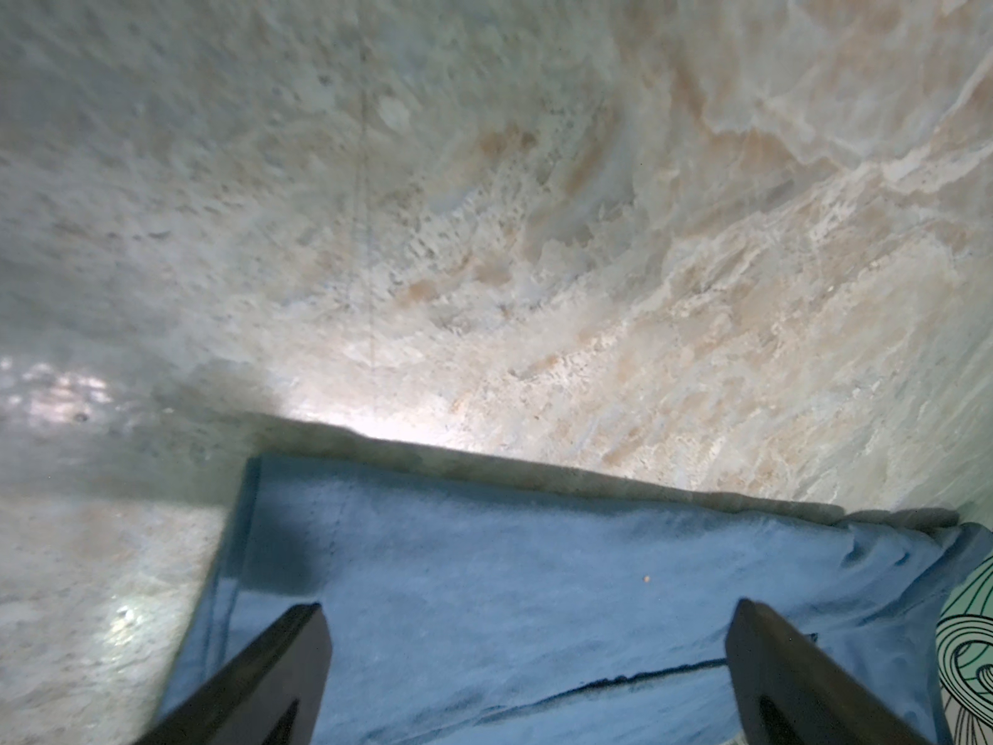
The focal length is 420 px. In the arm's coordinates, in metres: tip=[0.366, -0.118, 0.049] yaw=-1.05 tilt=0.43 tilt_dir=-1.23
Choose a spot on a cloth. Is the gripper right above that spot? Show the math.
Cloth: pixel (497, 597)
Going straight down, the gripper lands at: (478, 509)
Gap right in the image ≈ 0.006 m
Gap up in the image ≈ -0.046 m
Image right, in the arm's axes = (cos(yaw), sin(yaw)) = (cos(-1.05), sin(-1.05)) = (0.498, -0.867)
Image up, in the arm's axes = (-sin(yaw), cos(yaw)) = (0.867, 0.498)
Move = gap right × image right + gap up × image up = 0.006 × (0.498, -0.867) + (-0.046) × (0.867, 0.498) = (-0.037, -0.028) m
Target = tip + move = (0.366, -0.118) + (-0.037, -0.028) = (0.329, -0.146) m
Distance to move = √((-0.037)² + (-0.028)²) = 0.046 m
Lined up (within 0.02 m)? 0.046 ≥ 0.02, so no
